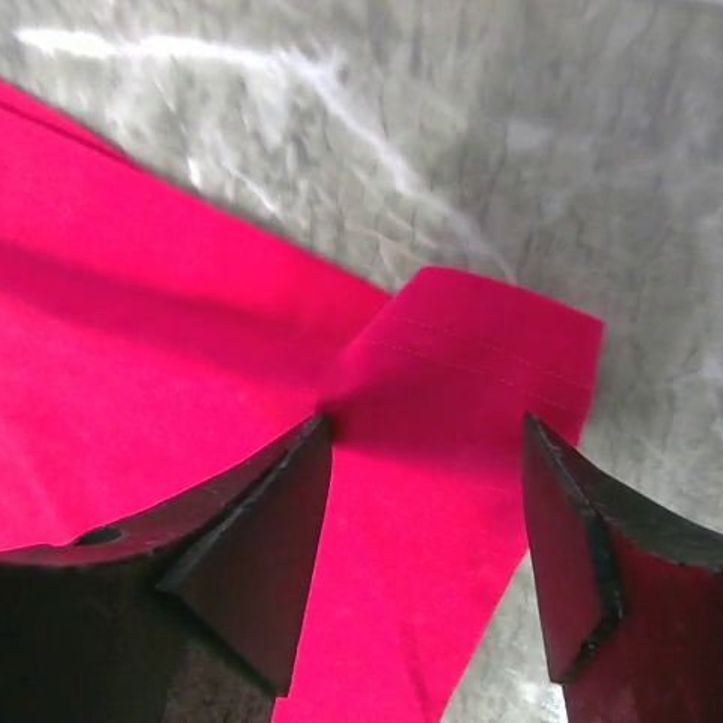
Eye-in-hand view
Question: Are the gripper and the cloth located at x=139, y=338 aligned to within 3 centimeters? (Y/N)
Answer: N

